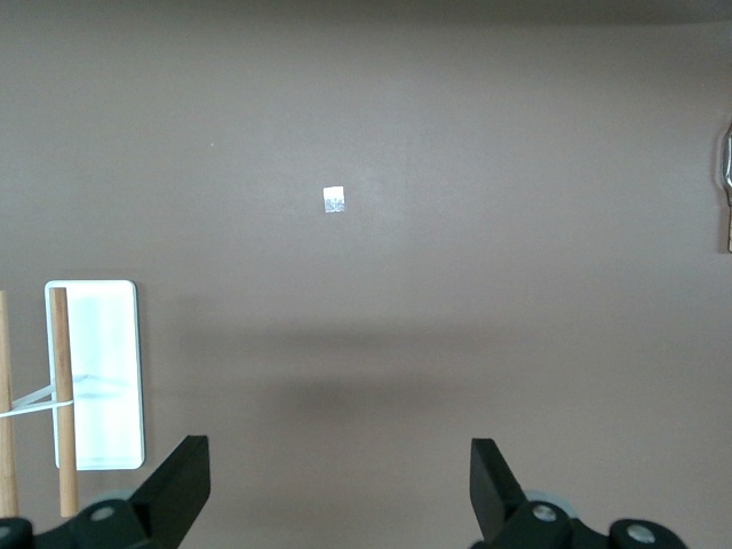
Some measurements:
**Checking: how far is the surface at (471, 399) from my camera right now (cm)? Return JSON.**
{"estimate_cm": 57.8}

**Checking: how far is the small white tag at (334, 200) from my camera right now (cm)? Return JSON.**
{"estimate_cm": 55.3}

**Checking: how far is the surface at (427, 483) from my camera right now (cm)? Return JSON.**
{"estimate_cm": 58.4}

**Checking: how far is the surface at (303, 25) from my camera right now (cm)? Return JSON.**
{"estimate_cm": 53.6}

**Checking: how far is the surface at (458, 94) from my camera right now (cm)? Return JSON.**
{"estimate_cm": 54.9}

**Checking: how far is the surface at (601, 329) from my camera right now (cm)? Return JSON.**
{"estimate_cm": 57.7}

